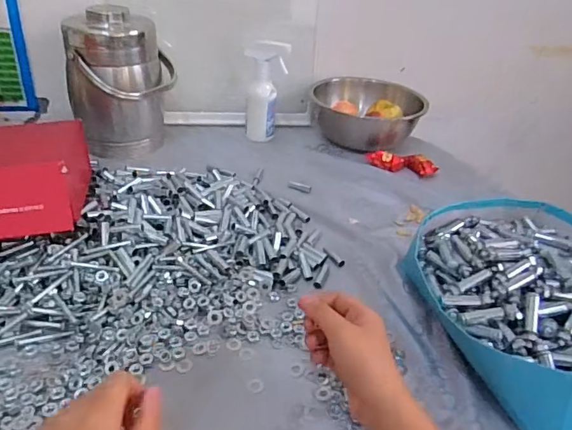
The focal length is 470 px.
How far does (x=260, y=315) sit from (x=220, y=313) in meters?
0.046

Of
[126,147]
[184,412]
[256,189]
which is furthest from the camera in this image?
[126,147]

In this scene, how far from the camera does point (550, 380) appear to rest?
394 mm

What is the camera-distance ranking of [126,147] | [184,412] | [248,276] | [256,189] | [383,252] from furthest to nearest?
1. [126,147]
2. [256,189]
3. [383,252]
4. [248,276]
5. [184,412]

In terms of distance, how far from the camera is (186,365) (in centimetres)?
48.0

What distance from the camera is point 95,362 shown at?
1.535ft

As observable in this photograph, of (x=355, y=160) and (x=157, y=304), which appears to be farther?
(x=355, y=160)

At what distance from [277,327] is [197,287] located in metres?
0.106

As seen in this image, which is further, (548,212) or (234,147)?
(234,147)

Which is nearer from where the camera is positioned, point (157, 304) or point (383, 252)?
point (157, 304)

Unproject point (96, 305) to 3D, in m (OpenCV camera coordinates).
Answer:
(-0.208, 0.099, 0.521)

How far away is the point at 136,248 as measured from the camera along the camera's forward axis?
573 millimetres

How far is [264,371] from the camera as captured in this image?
48.3 centimetres

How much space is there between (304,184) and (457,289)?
0.382 m

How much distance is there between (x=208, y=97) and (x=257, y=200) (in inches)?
15.75

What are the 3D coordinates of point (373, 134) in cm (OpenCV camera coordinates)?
(16.9, -15.5, 91.4)

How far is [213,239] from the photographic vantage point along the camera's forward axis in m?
0.623

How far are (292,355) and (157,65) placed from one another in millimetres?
583

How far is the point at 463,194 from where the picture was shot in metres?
0.816

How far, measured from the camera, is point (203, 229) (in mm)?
636

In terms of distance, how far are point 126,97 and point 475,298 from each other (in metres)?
0.638

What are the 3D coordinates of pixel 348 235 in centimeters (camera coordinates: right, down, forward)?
(9.1, 2.9, 68.9)

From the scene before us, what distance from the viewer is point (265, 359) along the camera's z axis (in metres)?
0.494
